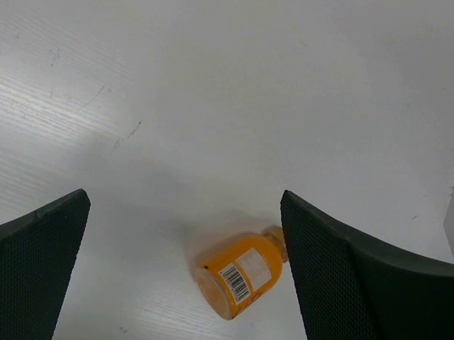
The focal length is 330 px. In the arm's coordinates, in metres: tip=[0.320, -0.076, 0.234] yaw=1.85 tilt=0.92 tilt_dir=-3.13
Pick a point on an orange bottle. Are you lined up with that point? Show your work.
Orange bottle: at (232, 278)
Going straight down, the gripper lands at: (123, 172)
Offset right in the picture ≈ 0.100 m
Offset up in the picture ≈ -0.102 m
Picture right, in the arm's axes = (cos(yaw), sin(yaw)) = (cos(1.85), sin(1.85)) = (-0.276, 0.961)
Picture up, in the arm's axes = (-sin(yaw), cos(yaw)) = (-0.961, -0.276)
Move = offset right × picture right + offset up × picture up = 0.100 × (-0.276, 0.961) + (-0.102) × (-0.961, -0.276) = (0.070, 0.124) m
Target = tip + move = (0.320, -0.076) + (0.070, 0.124) = (0.390, 0.048) m
Distance to move = √(0.070² + 0.124²) = 0.142 m
Lined up (within 0.02 m)? 0.142 ≥ 0.02, so no
